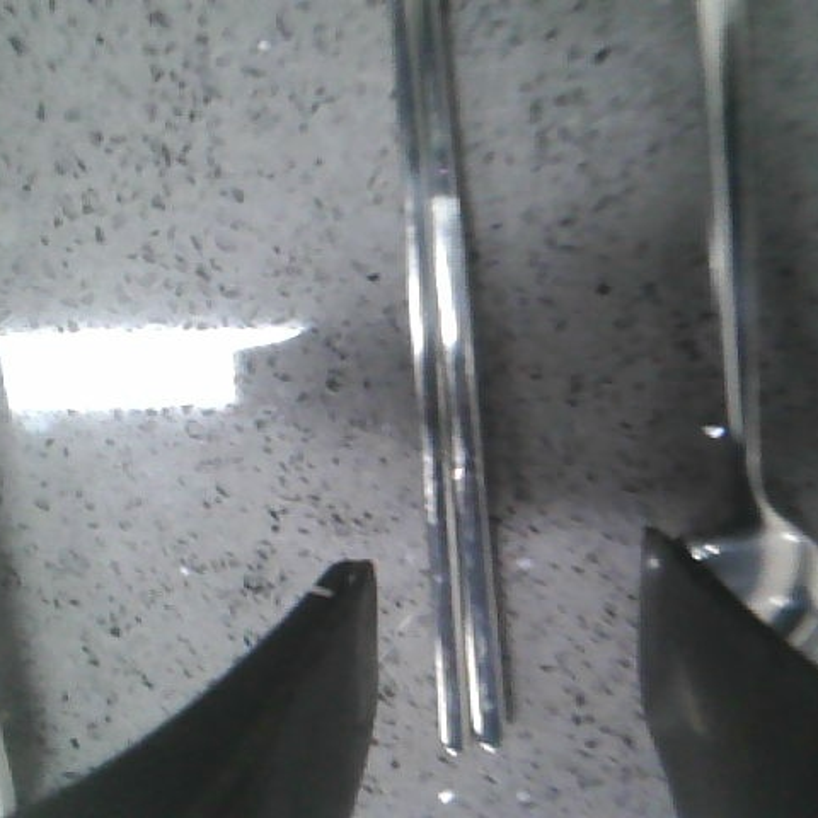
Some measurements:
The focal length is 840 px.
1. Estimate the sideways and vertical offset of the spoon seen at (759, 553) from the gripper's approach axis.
5.1 centimeters right, 2.2 centimeters down
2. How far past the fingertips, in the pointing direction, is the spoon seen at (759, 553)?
5.4 centimeters
